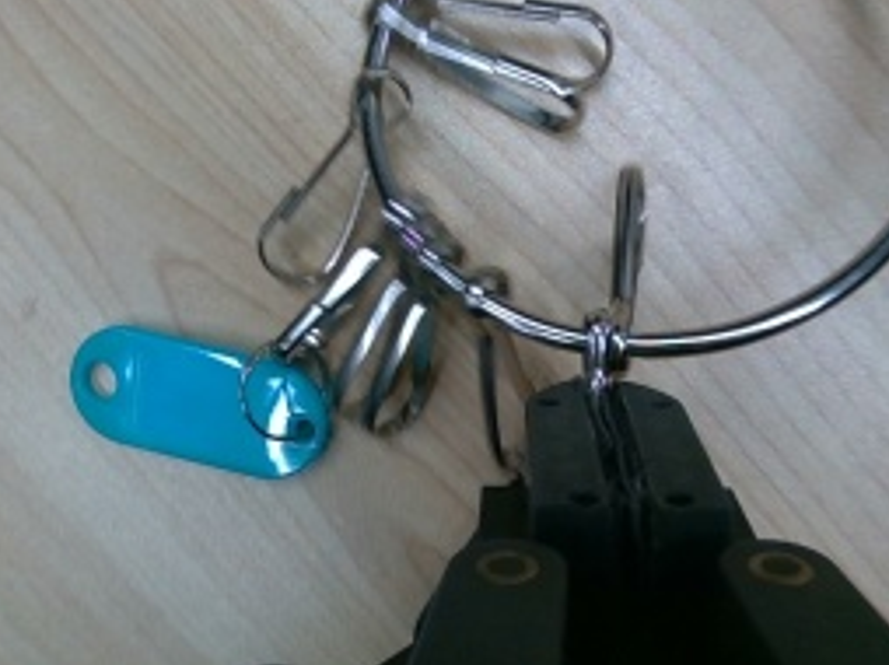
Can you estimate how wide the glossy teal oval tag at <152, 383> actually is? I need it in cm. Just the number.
2.0
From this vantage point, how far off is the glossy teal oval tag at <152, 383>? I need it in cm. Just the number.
13.0
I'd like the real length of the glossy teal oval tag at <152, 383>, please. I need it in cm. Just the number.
4.5
